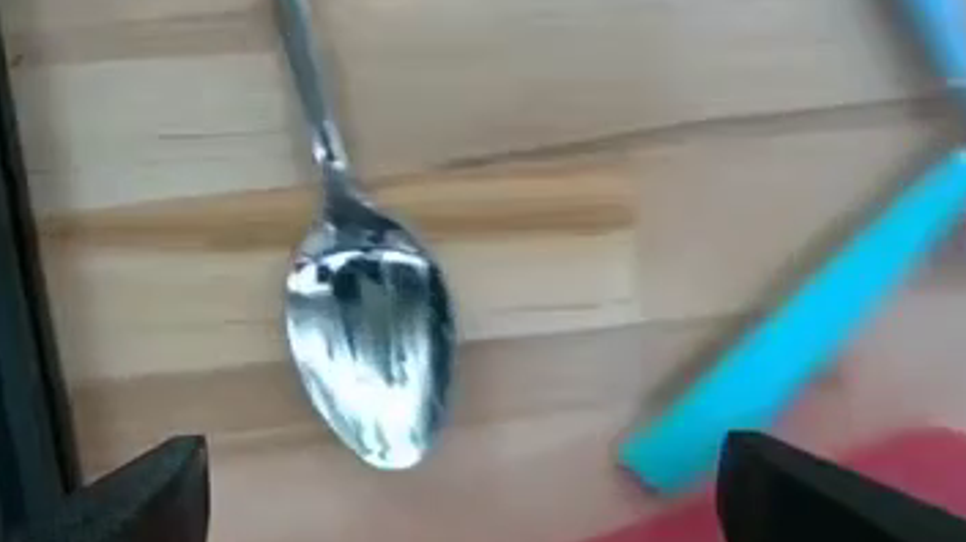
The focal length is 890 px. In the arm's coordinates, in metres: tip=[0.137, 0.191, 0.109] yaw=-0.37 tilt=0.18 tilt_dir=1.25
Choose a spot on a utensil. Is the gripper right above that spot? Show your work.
Utensil: at (368, 297)
Spot straight below the gripper: (434, 321)
Gap right in the picture ≈ -0.015 m
Gap up in the picture ≈ 0.006 m
Picture right, in the arm's axes = (cos(yaw), sin(yaw)) = (cos(-0.37), sin(-0.37)) = (0.932, -0.362)
Picture up, in the arm's axes = (-sin(yaw), cos(yaw)) = (0.362, 0.932)
Move = gap right × picture right + gap up × picture up = -0.015 × (0.932, -0.362) + 0.006 × (0.362, 0.932) = (-0.012, 0.011) m
Goal = tip + move = (0.137, 0.191) + (-0.012, 0.011) = (0.125, 0.202) m
Length of the move = √((-0.012)² + 0.011²) = 0.016 m
Lined up (within 0.02 m)? 0.016 < 0.02, so yes
